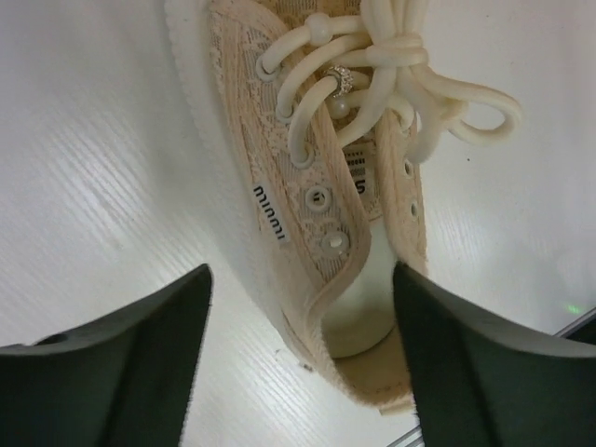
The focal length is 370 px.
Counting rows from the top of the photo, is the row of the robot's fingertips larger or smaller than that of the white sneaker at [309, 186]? The row number is larger for the robot's fingertips.
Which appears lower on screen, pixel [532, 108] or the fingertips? The fingertips are lower in the photo.
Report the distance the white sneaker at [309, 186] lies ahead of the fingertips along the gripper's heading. That'd be 0.007 m.
